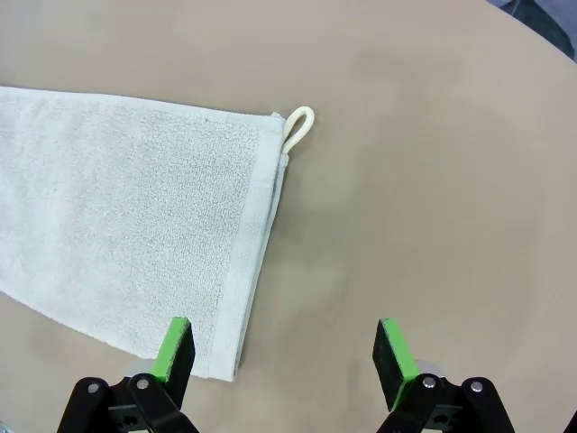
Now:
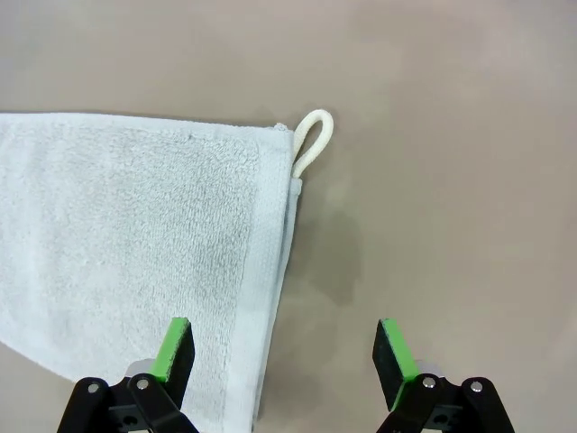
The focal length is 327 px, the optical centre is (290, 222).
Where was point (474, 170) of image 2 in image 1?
[419, 156]
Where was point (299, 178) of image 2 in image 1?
[287, 154]
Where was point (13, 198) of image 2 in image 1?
[44, 160]
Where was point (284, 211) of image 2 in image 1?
[273, 178]
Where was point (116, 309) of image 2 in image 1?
[128, 256]
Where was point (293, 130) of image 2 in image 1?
[285, 118]
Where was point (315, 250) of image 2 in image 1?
[295, 209]
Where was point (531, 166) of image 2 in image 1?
[468, 157]
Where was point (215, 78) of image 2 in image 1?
[230, 78]
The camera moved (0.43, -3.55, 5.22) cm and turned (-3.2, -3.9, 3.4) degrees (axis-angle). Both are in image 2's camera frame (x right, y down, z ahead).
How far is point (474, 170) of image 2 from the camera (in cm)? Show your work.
Same point in image 1: (419, 156)
Lens distortion: too large to triangulate
Depth ≈ 15.1 cm
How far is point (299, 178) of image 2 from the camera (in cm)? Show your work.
Same point in image 1: (287, 154)
Lens distortion: small
Without the rotation = (287, 154) rotated by (3.2, 3.9, -3.4) degrees = (305, 134)
Parallax in y = 134 - 178 = -44 px
Pixels from centre = 134 - 222 = -88 px
Depth = (focal length · move down - pixels from centre · move ahead) / parallax = (327 · (-3.55) - (-88) · 5.22) / (-44) = (-1160.85 - (-459.36)) / (-44) = -701.49 / (-44) = 15.9 cm
